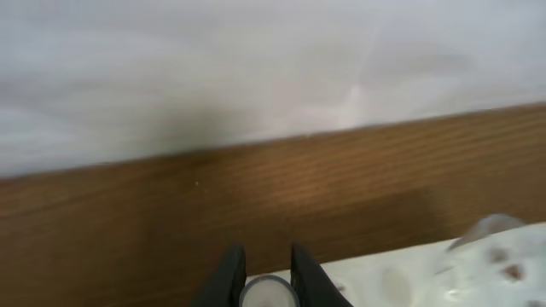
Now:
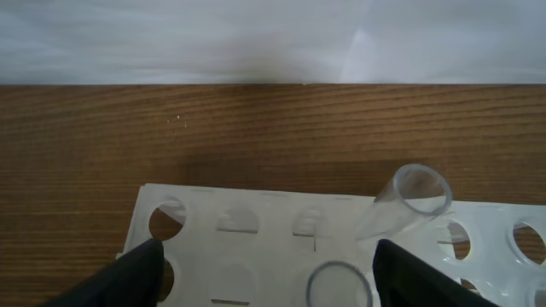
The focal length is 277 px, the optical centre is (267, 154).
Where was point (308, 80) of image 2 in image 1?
[310, 132]
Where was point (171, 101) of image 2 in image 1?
[185, 169]
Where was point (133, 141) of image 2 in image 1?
[155, 216]
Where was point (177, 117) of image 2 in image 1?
[196, 183]
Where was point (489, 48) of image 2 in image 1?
[455, 87]
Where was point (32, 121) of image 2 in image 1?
[39, 213]
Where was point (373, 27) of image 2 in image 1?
[366, 83]
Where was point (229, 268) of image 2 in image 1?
out of view
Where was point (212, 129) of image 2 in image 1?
[233, 191]
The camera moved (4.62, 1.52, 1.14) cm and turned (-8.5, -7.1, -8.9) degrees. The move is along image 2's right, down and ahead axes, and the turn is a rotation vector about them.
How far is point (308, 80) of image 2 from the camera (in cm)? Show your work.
In image 1: (310, 132)
Lens distortion: small
Without the rotation = (310, 132) rotated by (8.5, 7.1, 8.9) degrees = (354, 99)
Parallax in x = 354 - 308 = 46 px
Pixels from centre = 354 - 267 = 87 px
Depth = (focal length * move right - pixels from centre * move ahead) / parallax = (277 * 4.62 - 87 * 1.14) / 46 = (1279.74 - 99.18) / 46 = 1180.56 / 46 = 25.7 cm
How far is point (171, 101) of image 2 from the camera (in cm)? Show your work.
In image 1: (185, 169)
Lens distortion: small
Without the rotation = (185, 169) rotated by (8.5, 7.1, 8.9) degrees = (223, 118)
Parallax in x = 223 - 171 = 52 px
Pixels from centre = 223 - 267 = -44 px
Depth = (focal length * move right - pixels from centre * move ahead) / parallax = (277 * 4.62 - (-44) * 1.14) / 52 = (1279.74 - (-50.16)) / 52 = 1329.9 / 52 = 25.6 cm
